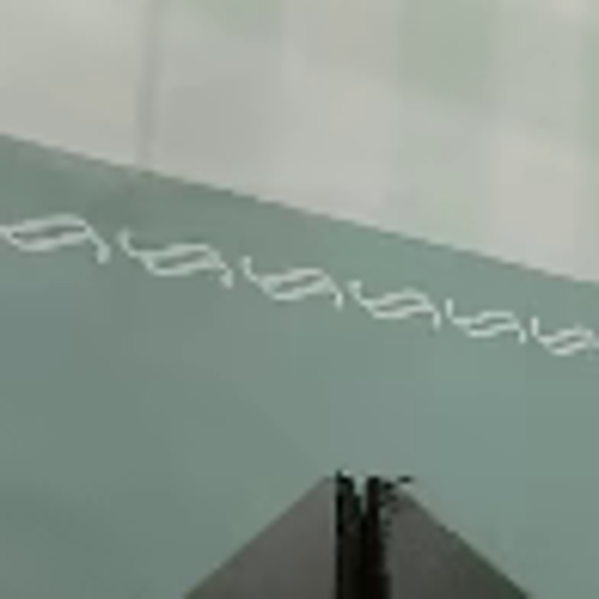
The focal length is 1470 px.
The photo places point 479,76 at a depth of 411 mm.
The photo places point 271,339 at a depth of 356 mm.
The photo places point 15,296 at a depth of 313 mm.
The photo places point 327,143 at a depth of 373 mm.
The photo places point 186,235 at a depth of 343 mm.
